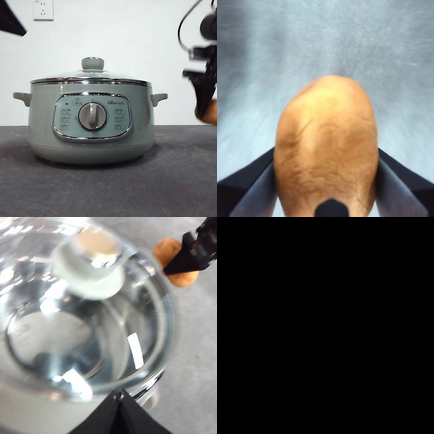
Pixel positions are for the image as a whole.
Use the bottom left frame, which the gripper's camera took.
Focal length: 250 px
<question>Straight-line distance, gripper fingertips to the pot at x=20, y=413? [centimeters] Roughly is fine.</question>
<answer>14 centimeters</answer>
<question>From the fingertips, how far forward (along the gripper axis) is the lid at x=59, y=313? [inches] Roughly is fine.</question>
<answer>10 inches</answer>
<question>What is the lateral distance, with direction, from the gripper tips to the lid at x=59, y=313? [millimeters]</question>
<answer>89 millimeters to the left</answer>
